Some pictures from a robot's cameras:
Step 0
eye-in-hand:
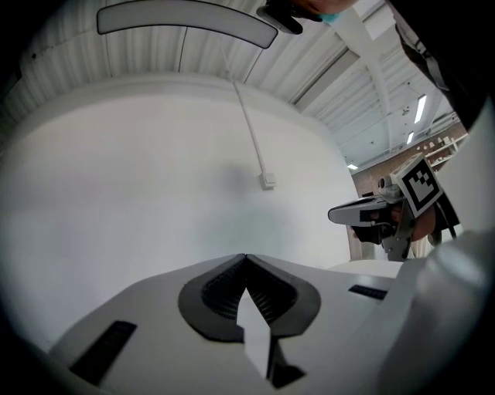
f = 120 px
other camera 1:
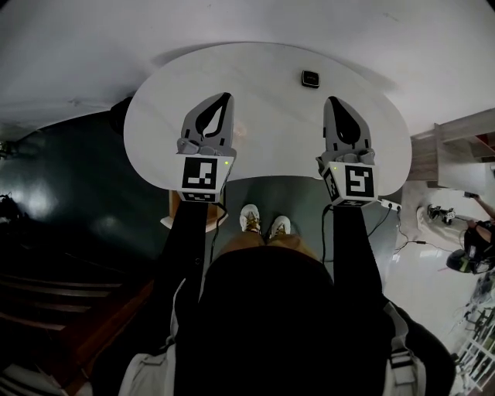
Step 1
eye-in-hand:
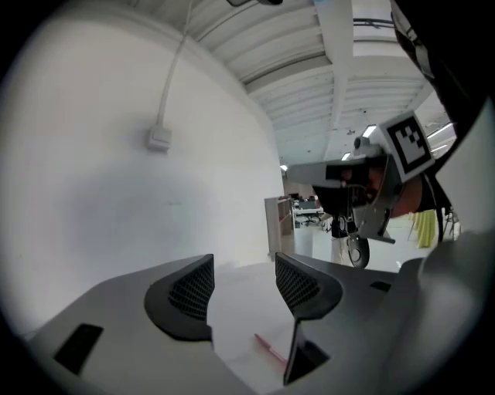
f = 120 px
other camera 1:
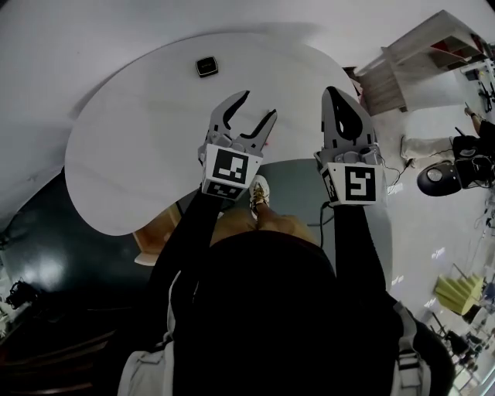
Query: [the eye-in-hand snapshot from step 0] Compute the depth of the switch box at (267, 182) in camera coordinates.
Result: 61.3 cm
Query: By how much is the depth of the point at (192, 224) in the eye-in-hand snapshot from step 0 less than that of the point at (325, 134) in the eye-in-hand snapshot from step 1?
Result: 201.5 cm
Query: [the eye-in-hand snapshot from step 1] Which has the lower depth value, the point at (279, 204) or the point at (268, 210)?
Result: the point at (268, 210)
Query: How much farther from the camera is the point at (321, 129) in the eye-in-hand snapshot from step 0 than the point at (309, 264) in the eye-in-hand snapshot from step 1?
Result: 147.3 cm
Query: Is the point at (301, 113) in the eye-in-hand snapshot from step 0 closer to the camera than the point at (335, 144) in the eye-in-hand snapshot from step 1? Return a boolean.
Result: true
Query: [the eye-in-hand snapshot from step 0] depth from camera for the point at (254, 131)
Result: 75.6 cm
